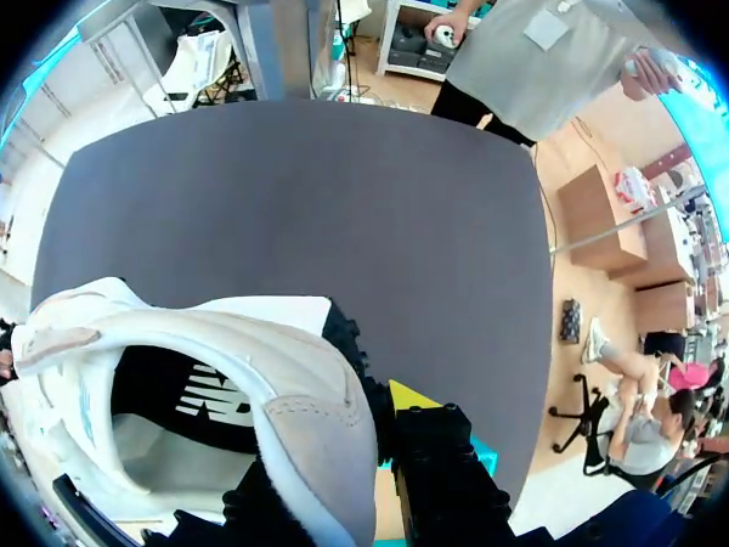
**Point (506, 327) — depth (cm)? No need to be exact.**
About 43 centimeters.

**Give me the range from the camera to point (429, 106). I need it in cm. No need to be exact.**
About 148 centimeters.

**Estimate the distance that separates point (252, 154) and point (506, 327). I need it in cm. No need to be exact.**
About 60 centimeters.

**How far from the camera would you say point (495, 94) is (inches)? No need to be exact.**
About 19 inches.

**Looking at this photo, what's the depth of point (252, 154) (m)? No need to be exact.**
About 0.45 meters.

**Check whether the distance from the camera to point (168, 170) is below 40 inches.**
Yep.

